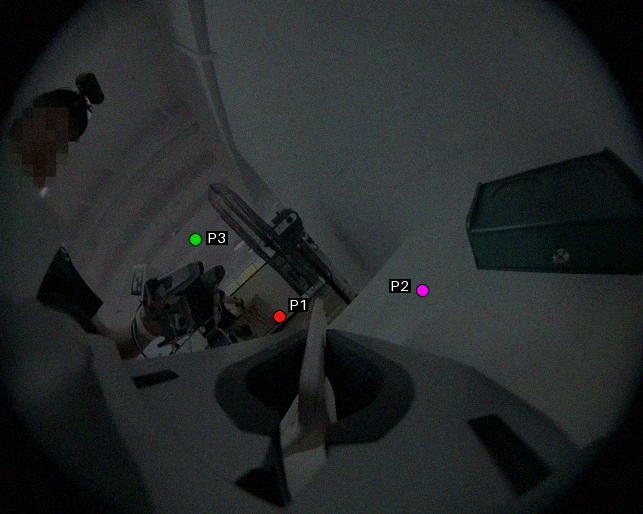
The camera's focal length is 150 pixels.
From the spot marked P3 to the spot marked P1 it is 4.25 meters.
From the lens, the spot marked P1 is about 2.76 meters away.
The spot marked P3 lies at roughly 4.40 meters from the camera.
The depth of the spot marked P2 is 0.24 meters.
